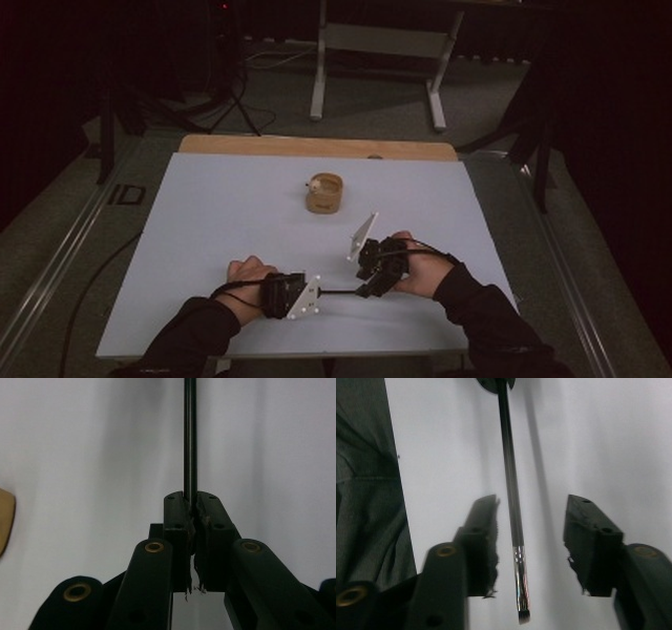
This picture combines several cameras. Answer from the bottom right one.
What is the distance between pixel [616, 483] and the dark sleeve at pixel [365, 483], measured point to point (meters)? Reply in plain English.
Just about 0.24 m.
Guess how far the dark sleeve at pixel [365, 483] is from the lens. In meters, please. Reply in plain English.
Approximately 0.24 m.
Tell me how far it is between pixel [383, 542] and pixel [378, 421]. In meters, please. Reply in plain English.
About 0.13 m.
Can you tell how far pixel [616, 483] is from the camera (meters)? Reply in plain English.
That's 0.17 m.
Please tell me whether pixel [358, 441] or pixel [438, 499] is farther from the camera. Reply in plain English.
Pixel [358, 441] is further.
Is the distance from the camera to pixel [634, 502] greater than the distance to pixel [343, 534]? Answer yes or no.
no
